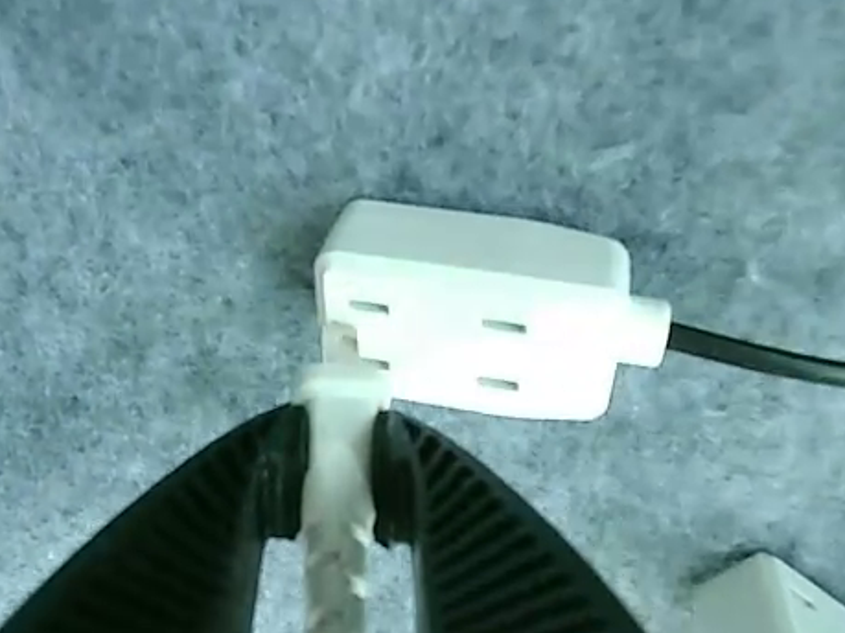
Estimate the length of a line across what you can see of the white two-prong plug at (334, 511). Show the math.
True span ≈ 1.1 cm
Endpoints: (300, 509), (374, 515)
Apparent span = √((374 − 300)² + (515 − 509)²) = 74 px
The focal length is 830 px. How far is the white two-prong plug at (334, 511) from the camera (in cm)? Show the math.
Depth = focal length × true span ÷ apparent span = 830 × 1.1 ÷ 74 = 12.3 cm
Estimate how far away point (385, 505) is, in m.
0.120
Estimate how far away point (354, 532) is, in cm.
11.9
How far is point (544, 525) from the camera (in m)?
0.102
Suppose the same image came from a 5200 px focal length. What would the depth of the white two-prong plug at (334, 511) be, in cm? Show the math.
Depth = focal length × true span ÷ apparent span = 5200 × 1.1 ÷ 74 = 77.3 cm
